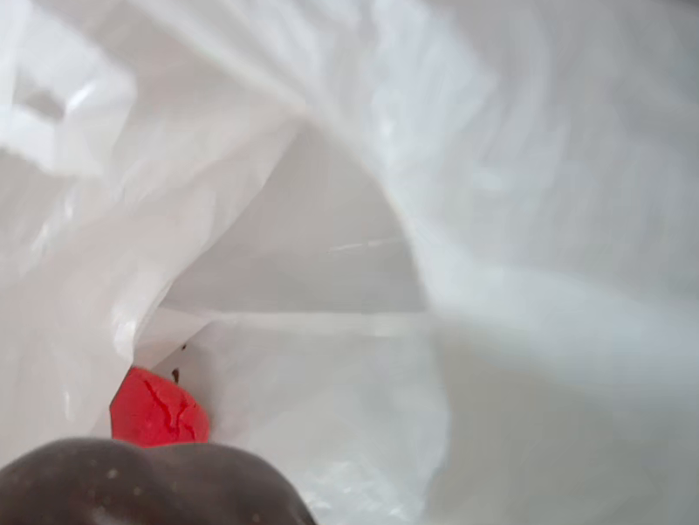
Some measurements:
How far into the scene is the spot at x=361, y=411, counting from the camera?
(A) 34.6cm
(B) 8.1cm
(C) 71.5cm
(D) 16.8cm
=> (A)
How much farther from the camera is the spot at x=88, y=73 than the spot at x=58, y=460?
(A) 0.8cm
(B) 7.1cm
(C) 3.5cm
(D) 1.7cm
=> (C)
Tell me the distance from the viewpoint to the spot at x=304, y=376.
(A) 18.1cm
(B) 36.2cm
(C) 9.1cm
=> (B)
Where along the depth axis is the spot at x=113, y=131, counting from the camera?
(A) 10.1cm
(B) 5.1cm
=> (A)
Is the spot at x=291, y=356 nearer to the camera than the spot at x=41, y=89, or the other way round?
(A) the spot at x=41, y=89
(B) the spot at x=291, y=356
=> (A)
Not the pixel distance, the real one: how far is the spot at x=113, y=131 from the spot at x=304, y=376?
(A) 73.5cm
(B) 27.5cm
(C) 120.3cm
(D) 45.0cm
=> (B)
